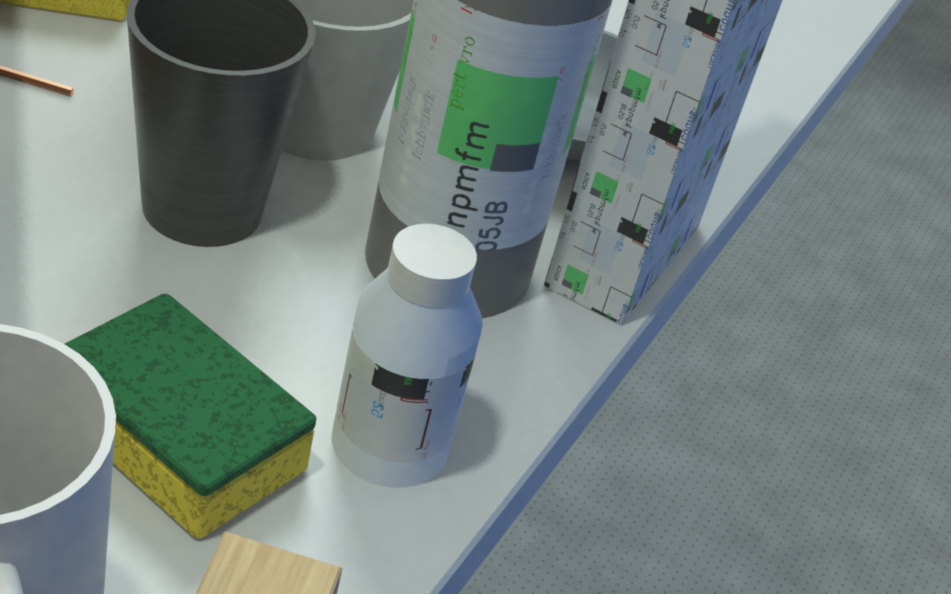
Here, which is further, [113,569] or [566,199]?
[566,199]

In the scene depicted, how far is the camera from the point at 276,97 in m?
0.638

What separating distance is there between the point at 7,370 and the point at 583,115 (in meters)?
0.402

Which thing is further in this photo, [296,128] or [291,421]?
[296,128]

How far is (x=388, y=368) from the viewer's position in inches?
22.29

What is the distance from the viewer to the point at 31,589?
17.62 inches

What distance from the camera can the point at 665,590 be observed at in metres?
1.601

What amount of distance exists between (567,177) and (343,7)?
0.449ft

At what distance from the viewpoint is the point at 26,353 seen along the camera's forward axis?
1.574 ft

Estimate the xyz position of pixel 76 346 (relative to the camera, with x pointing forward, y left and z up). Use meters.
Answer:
(0.586, 0.148, -0.018)

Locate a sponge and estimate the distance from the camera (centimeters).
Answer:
(195, 415), 57.2 centimeters

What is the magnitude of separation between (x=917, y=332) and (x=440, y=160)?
1485 mm

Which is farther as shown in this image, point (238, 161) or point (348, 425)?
point (238, 161)

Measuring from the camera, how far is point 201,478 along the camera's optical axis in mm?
551

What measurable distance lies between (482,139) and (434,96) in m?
0.025

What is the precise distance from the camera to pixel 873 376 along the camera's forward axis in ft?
6.289

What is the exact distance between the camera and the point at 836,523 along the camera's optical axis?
1720 millimetres

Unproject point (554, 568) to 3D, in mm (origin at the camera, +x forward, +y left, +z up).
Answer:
(1594, -80, -274)
